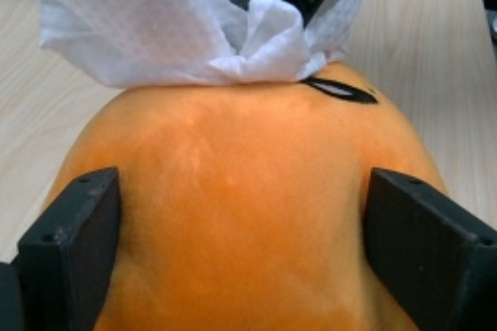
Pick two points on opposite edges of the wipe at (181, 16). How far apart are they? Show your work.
Real size ≈ 9.2 cm
Endpoints: (41, 16), (354, 16)
Apparent size = 354 − 41 = 313 px
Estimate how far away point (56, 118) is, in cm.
23.6
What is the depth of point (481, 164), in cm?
20.7
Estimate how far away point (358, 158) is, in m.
0.10
